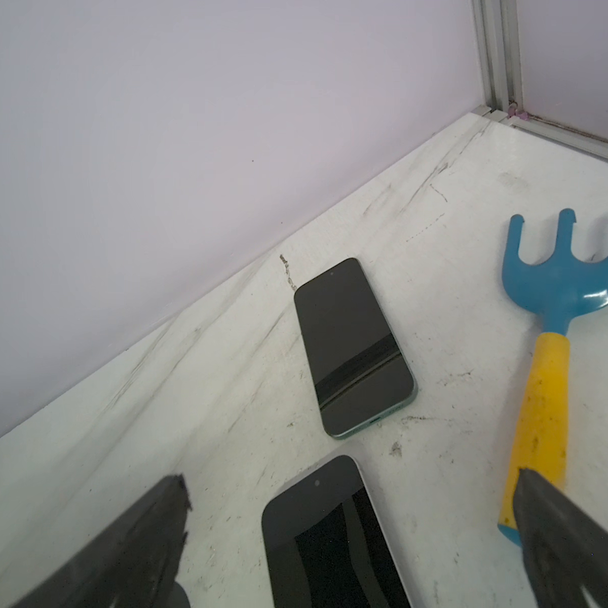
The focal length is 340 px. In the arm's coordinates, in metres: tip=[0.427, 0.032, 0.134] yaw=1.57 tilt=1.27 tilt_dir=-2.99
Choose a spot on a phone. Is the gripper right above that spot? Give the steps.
Phone: at (363, 378)
Going straight down, the gripper lands at: (449, 563)
Gap right in the picture ≈ -0.039 m
Gap up in the picture ≈ 0.102 m
Picture right, in the arm's axes = (cos(yaw), sin(yaw)) = (cos(1.57), sin(1.57)) = (0.001, 1.000)
Picture up, in the arm's axes = (-sin(yaw), cos(yaw)) = (-1.000, 0.001)
Move = gap right * picture right + gap up * picture up = -0.039 * (0.001, 1.000) + 0.102 * (-1.000, 0.001) = (-0.102, -0.039) m
Goal = tip + move = (0.427, 0.032) + (-0.102, -0.039) = (0.325, -0.007) m
Length of the move = sqrt((-0.102)^2 + (-0.039)^2) = 0.109 m
Lined up (within 0.02 m)? 0.109 >= 0.02, so no
